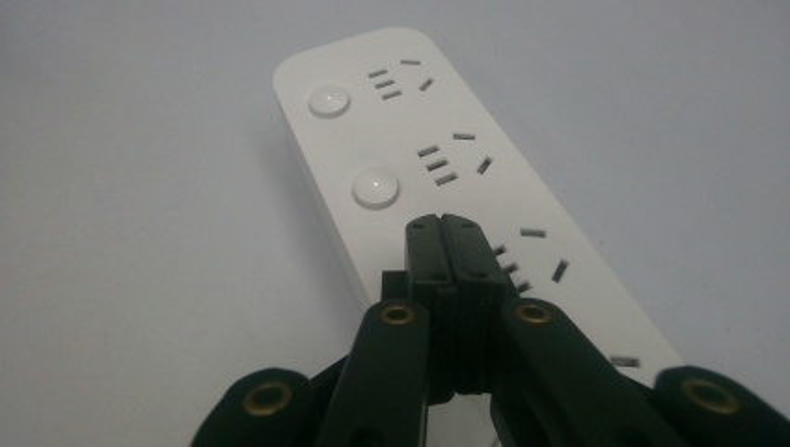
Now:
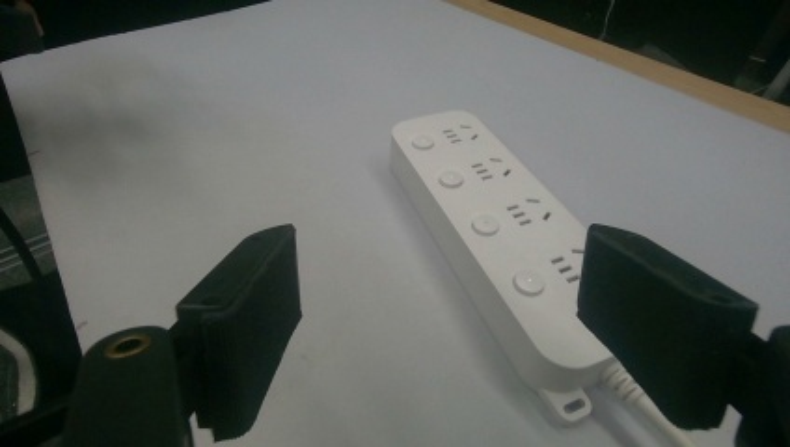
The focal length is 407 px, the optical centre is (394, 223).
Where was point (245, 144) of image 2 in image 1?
[42, 97]
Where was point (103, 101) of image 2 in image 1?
out of view
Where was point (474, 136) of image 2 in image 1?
[425, 84]
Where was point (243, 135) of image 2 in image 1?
[41, 78]
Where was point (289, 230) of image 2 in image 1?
on the gripper
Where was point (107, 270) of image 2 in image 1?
out of view
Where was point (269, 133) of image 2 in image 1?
[88, 73]
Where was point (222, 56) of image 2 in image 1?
out of view
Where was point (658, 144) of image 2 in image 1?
[732, 71]
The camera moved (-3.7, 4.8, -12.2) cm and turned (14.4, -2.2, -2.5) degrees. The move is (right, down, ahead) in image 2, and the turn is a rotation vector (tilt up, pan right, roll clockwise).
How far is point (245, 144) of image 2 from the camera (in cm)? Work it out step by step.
In image 1: (42, 97)
Lens distortion: small
Without the rotation = (42, 97) rotated by (-14.4, 2.2, 2.5) degrees = (87, 192)
Shift in x = 87 - 245 = -158 px
Pixels from centre = 87 - 394 = -307 px
Depth = (focal length * move right - pixels from centre * move ahead) / shift = (407 * (-3.7) - (-307) * (-12.2)) / (-158) = (-1505.9 - 3745.4) / (-158) = -5251.3 / (-158) = 33.2 cm
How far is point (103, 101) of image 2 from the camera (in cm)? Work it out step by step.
In image 1: out of view, so can't triangulate
Depth ~ 37.3 cm
